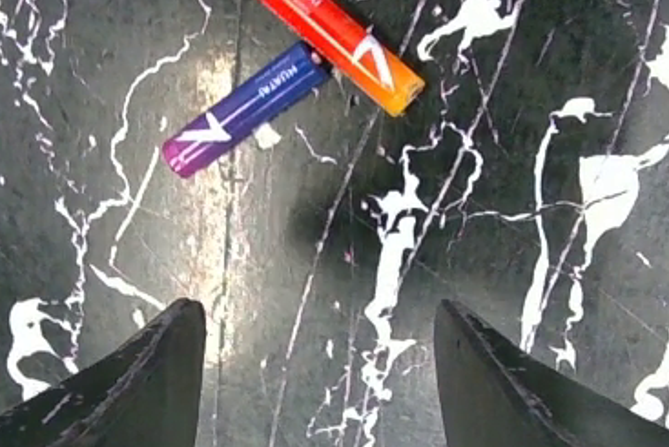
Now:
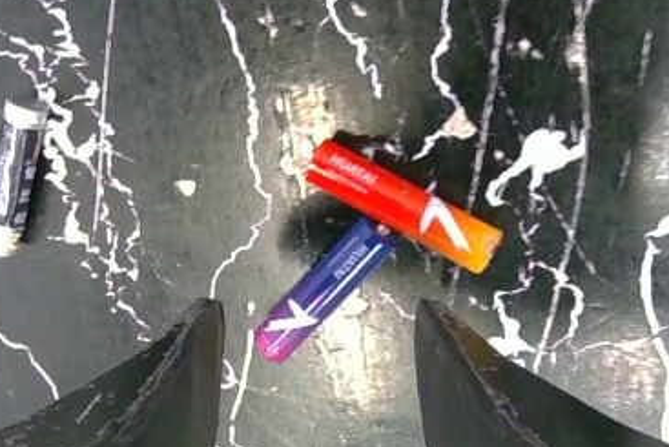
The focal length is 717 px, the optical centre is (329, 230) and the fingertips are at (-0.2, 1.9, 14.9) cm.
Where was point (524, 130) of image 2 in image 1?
out of view
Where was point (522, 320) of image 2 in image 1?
[422, 177]
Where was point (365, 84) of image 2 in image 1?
out of view
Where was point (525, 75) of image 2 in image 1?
out of view
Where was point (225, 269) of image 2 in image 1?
[145, 78]
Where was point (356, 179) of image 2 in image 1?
out of view
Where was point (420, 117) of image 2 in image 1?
out of view
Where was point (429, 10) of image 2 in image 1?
out of view
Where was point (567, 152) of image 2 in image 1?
[499, 20]
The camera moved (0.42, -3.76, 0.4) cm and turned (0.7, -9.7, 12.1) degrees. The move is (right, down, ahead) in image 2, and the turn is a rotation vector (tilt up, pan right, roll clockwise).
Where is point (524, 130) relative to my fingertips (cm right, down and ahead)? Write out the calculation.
Same point in image 1: out of view, so can't triangulate
Depth by eye ≈ 14.5 cm
Right of the camera = (x - centre x) × depth / focal length = (524 - 329) × 14.5 / 717 = 3.9 cm
Down from the camera = (y - centre y) × depth / focal length = (130 - 230) × 14.5 / 717 = -2.0 cm
From the fingertips = (right, down, depth) - fingertips = (3.9, -2.0, 14.5) - (-0.2, 1.9, 14.9) = (4.1, -3.9, -0.4) cm
Between the fingers? no
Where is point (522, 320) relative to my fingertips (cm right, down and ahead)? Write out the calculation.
Same point in image 1: (422, 177)
Lens distortion: small
With the camera's turn undone = (422, 177) rotated by (-0.7, 9.7, -12.1) degrees = (535, 152)
Parallax in y = 152 - 320 = -168 px
Pixels from centre = 152 - 230 = -78 px
Depth = (focal length × move down - pixels from centre × move ahead) / parallax = (717 × (-3.76) - (-78) × 0.4) / (-168) = (-2695.92 - (-31.2)) / (-168) = -2664.72 / (-168) = 15.9 cm
Right of the camera = (x - centre x) × depth / focal length = (522 - 329) × 15.9 / 717 = 4.3 cm
Down from the camera = (y - centre y) × depth / focal length = (320 - 230) × 15.9 / 717 = 2.0 cm
From the fingertips = (right, down, depth) - fingertips = (4.3, 2.0, 15.9) - (-0.2, 1.9, 14.9) = (4.5, 0.1, 1.0) cm
Between the fingers? maybe
